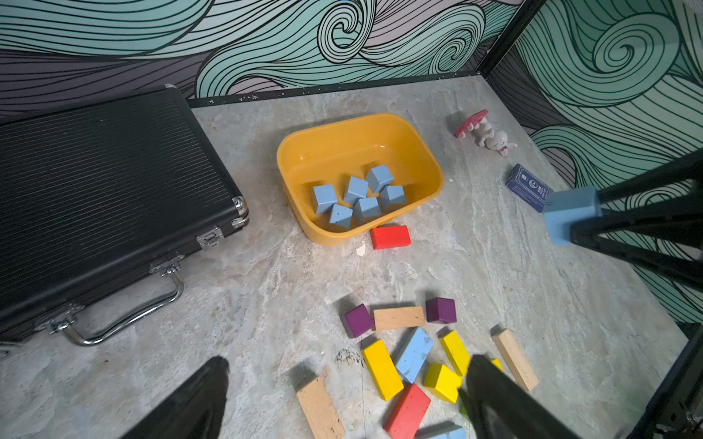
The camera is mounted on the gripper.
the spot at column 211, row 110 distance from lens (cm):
41.2
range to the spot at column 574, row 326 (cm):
42.4
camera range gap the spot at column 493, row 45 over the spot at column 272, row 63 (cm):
23.9
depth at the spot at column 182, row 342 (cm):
27.8
